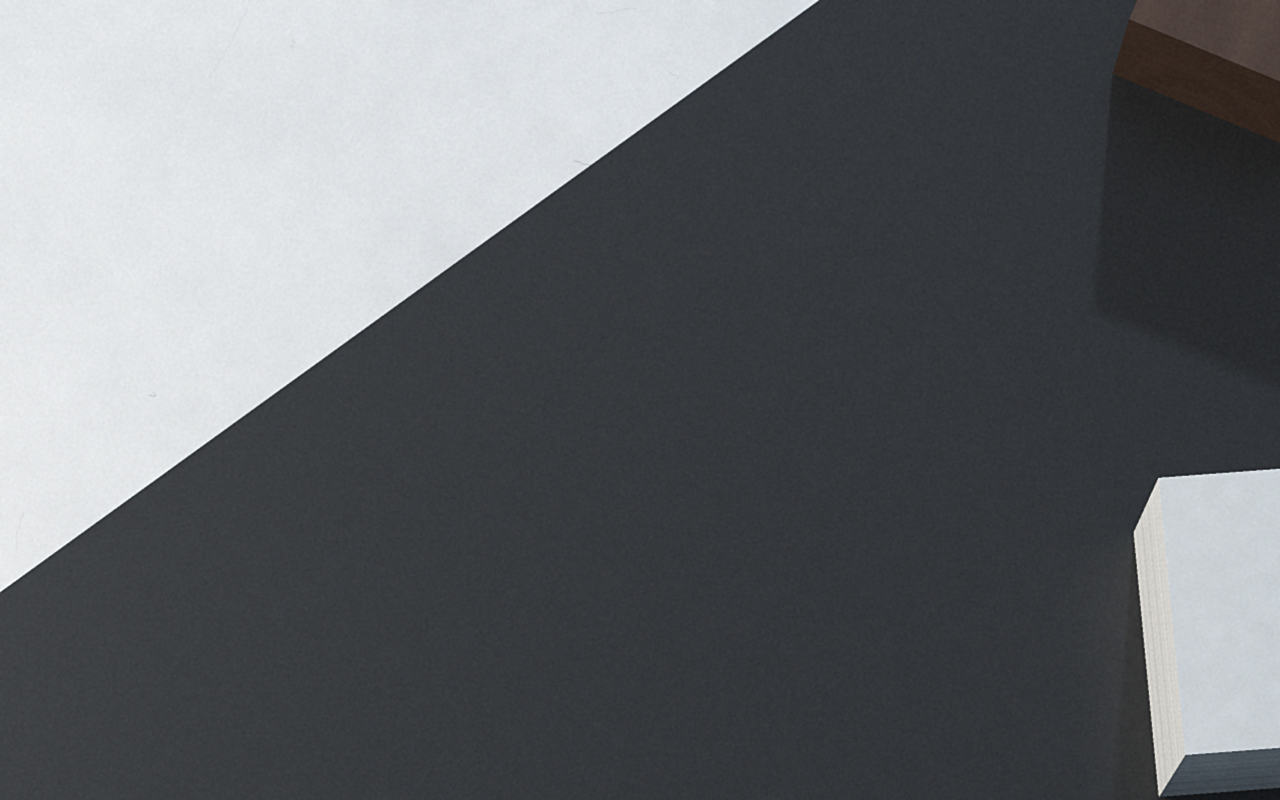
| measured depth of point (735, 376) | 107.8 cm |
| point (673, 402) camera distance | 107.7 cm |
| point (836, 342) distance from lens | 108.0 cm |
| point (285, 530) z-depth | 107.2 cm |
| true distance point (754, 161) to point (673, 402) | 4.8 cm |
